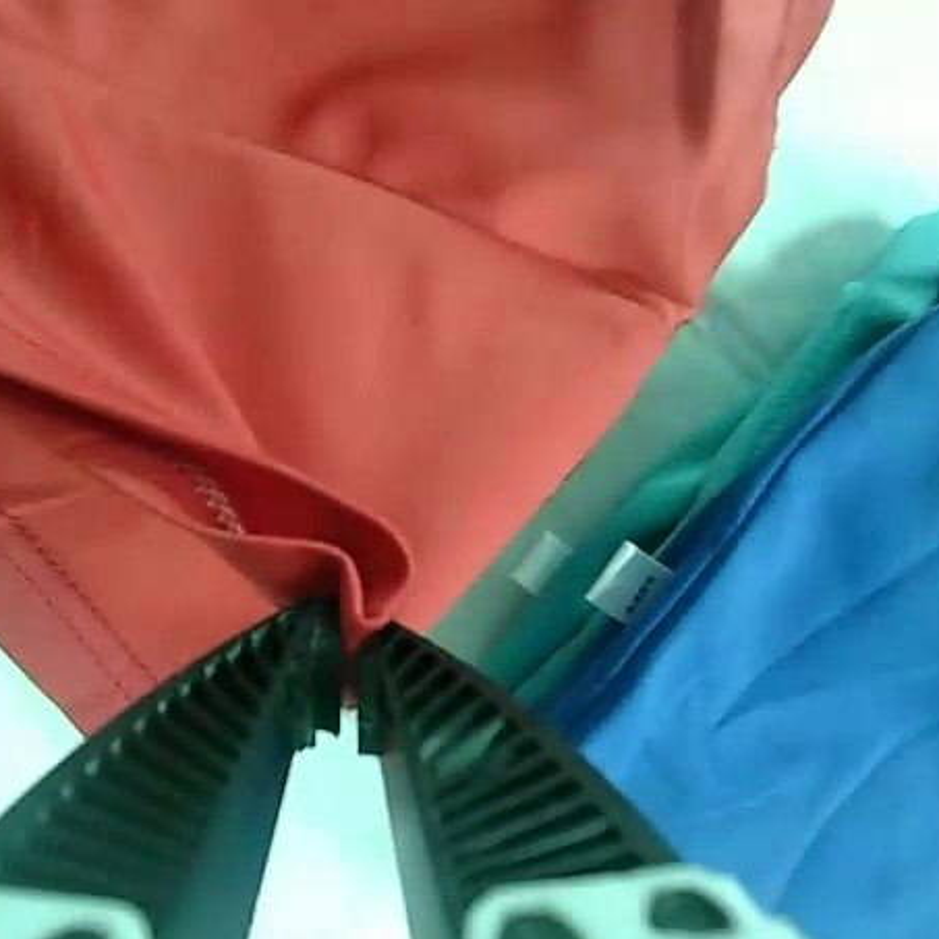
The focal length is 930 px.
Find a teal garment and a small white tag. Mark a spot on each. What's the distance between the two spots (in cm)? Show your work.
Teal garment: pixel (554, 633), depth ≈ 18.6 cm
Small white tag: pixel (633, 575), depth ≈ 17.2 cm
Offset across the image ≈ 1.8 cm
Depth offset = 18.6 - 17.2 = 1.4 cm
Total distance = sqrt(offset across the image^2 + depth offset^2) = sqrt(1.8^2 + 1.4^2) = 2.3 cm
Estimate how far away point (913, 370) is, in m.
0.162
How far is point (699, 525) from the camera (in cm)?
17.4
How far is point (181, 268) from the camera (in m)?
0.161
